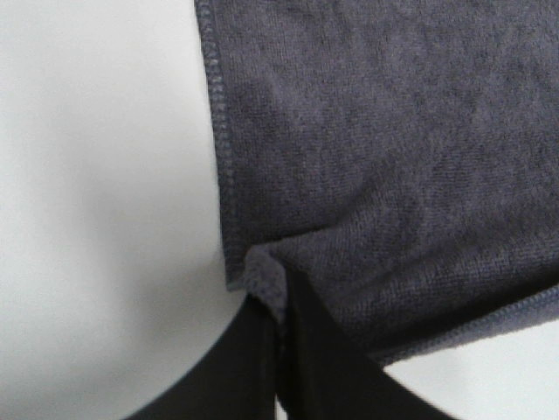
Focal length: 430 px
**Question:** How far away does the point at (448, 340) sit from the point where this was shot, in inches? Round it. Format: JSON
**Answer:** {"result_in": 6}

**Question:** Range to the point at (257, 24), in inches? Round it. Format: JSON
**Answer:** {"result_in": 7}

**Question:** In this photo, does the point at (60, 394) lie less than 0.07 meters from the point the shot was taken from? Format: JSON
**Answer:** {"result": false}

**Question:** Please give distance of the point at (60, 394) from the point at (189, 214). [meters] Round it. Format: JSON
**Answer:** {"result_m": 0.06}

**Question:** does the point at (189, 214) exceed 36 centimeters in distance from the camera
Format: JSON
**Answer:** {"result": false}

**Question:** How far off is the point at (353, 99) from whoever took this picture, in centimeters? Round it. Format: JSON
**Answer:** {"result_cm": 17}

